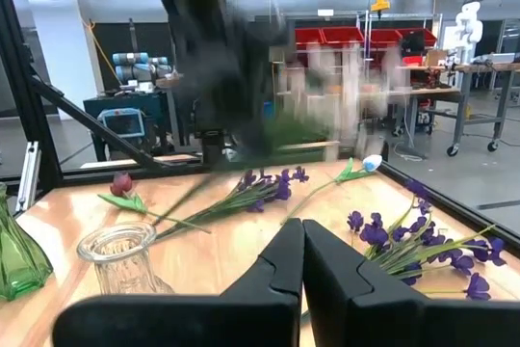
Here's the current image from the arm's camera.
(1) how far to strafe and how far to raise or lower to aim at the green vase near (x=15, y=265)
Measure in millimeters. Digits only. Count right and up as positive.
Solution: -305, -164
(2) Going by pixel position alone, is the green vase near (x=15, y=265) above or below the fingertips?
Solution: below
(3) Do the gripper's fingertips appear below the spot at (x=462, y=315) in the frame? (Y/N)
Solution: N
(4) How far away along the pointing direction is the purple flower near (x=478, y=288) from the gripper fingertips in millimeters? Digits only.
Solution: 156
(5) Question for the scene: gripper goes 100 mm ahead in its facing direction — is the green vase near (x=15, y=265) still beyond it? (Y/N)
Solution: Y
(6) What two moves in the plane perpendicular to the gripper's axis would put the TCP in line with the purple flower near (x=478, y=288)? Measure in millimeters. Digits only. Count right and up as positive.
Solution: 197, -161
